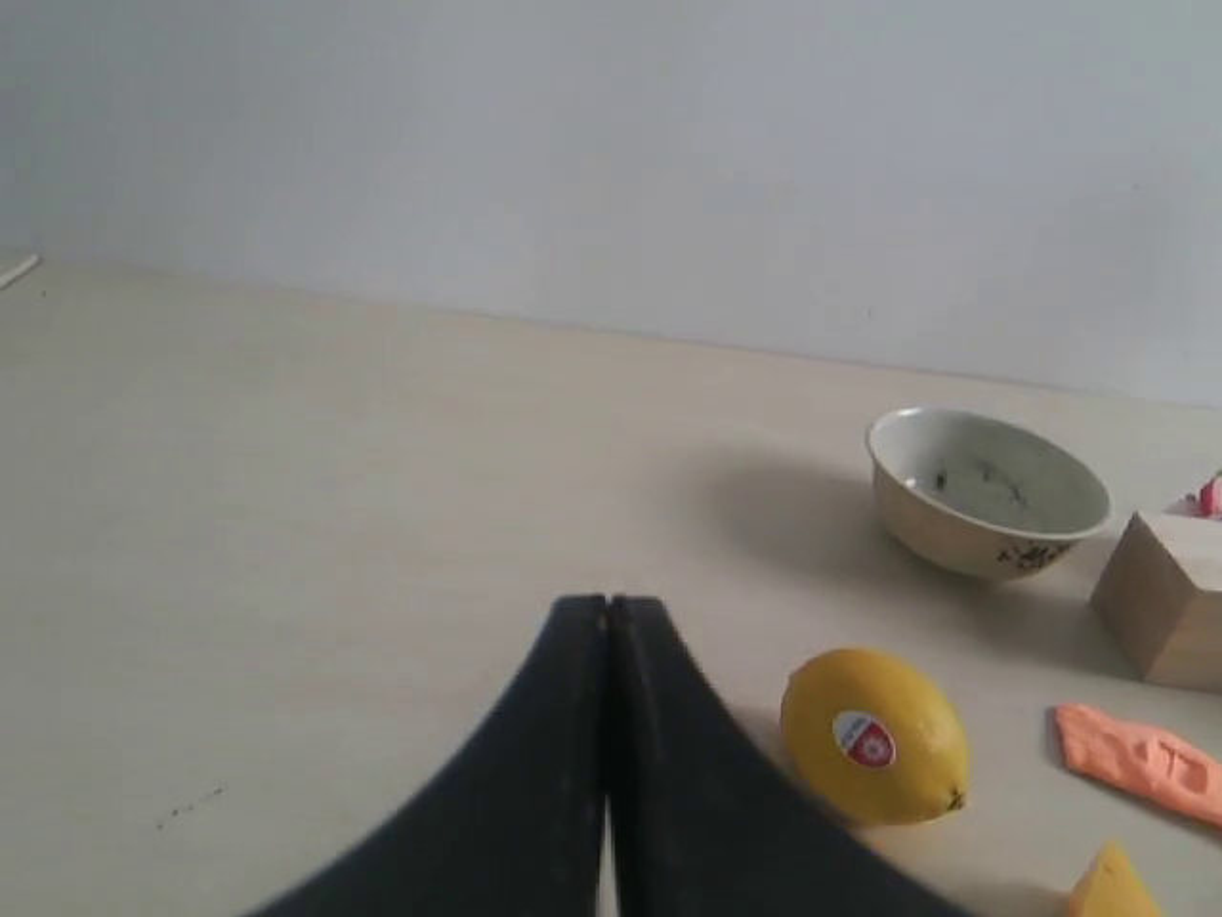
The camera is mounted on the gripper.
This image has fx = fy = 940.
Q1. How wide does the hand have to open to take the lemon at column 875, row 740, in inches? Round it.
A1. approx. 2 inches

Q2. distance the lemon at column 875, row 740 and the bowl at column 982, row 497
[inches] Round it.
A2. approx. 10 inches

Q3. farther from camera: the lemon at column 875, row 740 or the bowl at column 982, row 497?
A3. the bowl

